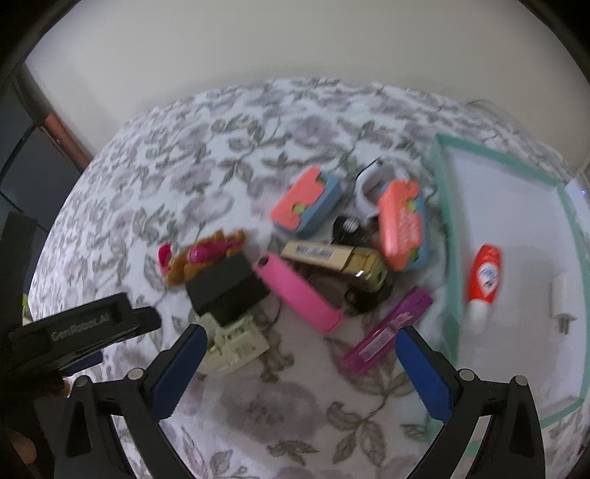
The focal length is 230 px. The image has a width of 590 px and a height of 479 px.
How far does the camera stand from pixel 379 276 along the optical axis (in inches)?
5.09

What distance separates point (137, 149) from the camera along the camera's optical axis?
35.6 centimetres

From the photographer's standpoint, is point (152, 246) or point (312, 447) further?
point (152, 246)

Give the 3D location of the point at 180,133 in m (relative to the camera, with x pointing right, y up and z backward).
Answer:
(-0.221, 0.233, -0.331)

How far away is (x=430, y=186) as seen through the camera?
198 mm

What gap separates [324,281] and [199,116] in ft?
1.310

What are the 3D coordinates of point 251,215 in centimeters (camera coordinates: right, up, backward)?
(-4.7, 4.3, -21.7)

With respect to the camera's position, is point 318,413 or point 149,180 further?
point 149,180

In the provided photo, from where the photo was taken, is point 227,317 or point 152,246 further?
point 152,246

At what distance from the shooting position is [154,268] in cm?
21.3

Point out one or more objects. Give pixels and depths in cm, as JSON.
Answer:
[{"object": "green-rimmed white box", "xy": [448, 221], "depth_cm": 15.8}, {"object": "floral fleece blanket", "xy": [166, 177], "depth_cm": 27.8}]

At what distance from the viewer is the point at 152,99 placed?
45.7 cm

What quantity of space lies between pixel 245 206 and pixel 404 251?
15.7 cm

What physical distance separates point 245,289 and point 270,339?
44 mm

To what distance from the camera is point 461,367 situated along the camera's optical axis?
0.417 feet

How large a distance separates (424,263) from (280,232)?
12.6 centimetres

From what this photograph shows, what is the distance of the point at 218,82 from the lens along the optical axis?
40.0 cm

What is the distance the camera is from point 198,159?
27.8cm
